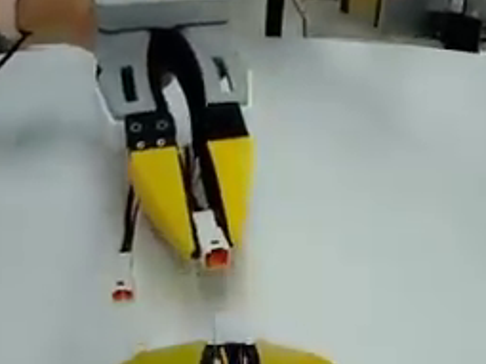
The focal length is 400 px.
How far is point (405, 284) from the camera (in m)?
0.19
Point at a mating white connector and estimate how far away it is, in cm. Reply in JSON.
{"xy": [214, 246], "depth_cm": 16.0}
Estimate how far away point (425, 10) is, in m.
4.37
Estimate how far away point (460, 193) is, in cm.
26.5
